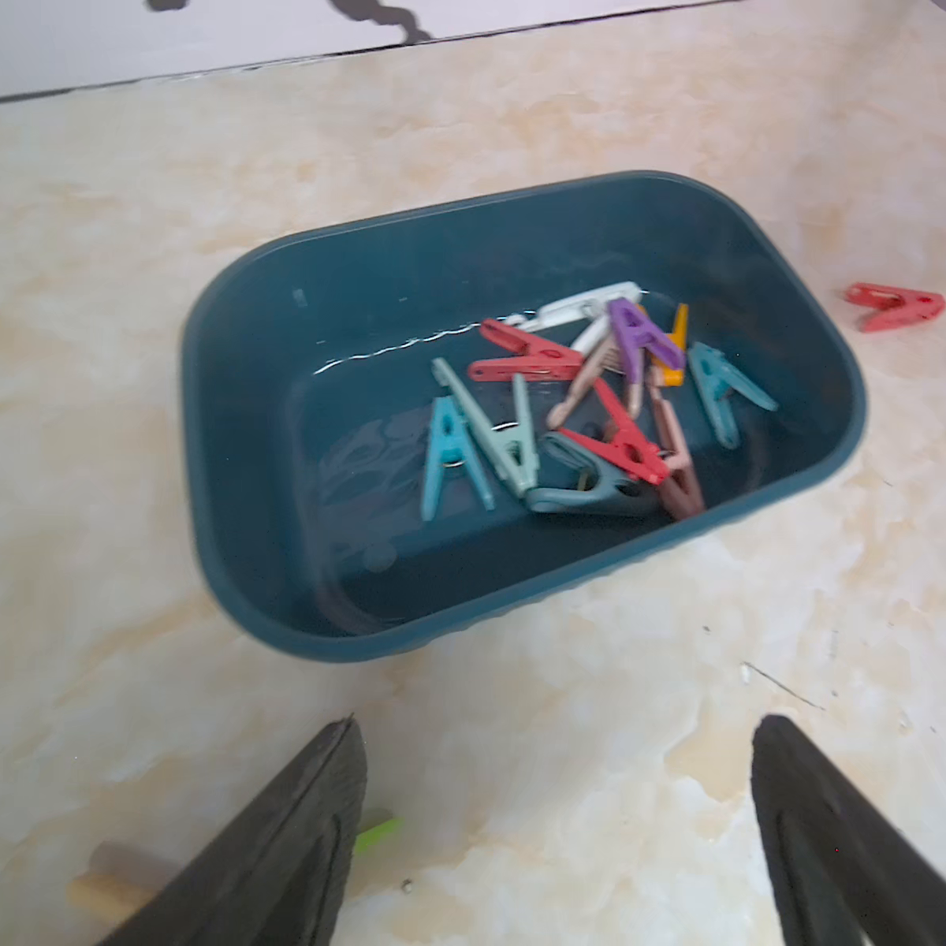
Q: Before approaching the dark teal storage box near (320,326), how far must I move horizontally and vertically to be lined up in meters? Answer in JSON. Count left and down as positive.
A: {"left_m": 0.104, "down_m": -0.028}
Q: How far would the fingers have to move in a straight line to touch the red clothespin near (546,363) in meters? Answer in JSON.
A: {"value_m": 0.192}
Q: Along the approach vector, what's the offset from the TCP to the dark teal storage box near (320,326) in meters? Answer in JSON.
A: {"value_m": 0.181}
